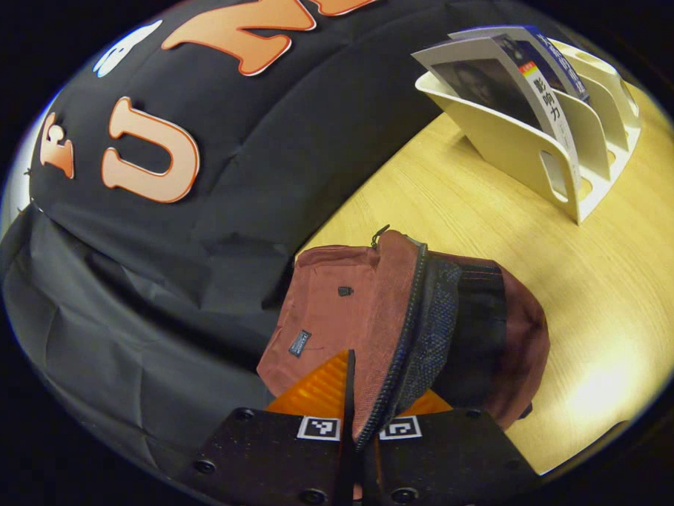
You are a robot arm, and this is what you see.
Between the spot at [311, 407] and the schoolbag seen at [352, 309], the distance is 0.238 m.
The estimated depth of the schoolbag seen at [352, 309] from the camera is 0.313 m.
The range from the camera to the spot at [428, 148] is 0.449 m.
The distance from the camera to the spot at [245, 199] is 0.548 m.
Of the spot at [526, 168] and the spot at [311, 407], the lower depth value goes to the spot at [311, 407].
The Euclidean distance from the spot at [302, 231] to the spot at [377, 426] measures 0.643 m.
